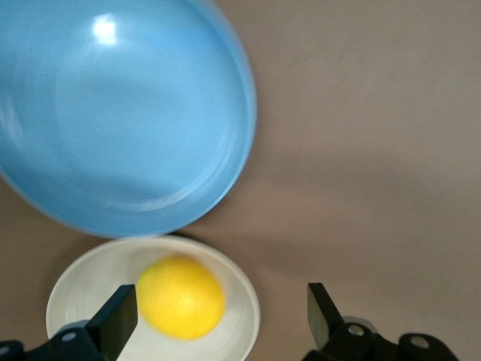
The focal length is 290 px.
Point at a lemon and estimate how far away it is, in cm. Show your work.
Location: (181, 298)
Opposite edges: (148, 266), (211, 330)
Apparent size = √((211 - 148)² + (330 - 266)²) = 90 px
True size ≈ 7.9 cm
Distance = focal length · true size / apparent size = 290 · 7.9 / 90 = 25.5 cm
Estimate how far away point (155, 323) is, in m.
0.241
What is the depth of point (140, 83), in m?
0.216
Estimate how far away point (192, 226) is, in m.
0.256
